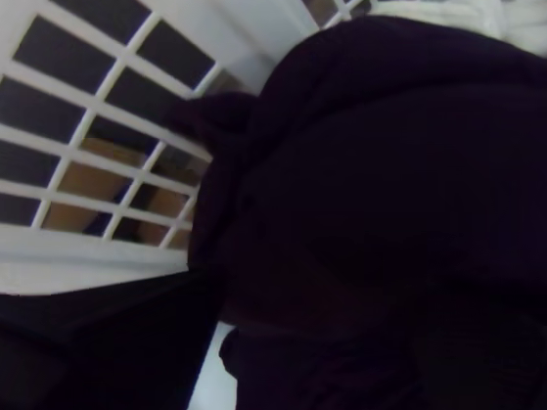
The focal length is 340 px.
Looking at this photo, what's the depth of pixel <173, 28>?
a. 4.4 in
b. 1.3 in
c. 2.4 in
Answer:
a.
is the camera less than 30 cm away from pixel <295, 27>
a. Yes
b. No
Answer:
a.
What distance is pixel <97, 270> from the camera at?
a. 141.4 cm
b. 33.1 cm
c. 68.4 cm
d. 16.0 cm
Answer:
d.
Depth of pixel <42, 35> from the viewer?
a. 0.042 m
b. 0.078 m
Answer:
b.
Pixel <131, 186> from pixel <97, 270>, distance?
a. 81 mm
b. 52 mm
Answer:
b.
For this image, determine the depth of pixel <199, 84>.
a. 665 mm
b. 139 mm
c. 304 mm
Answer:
b.
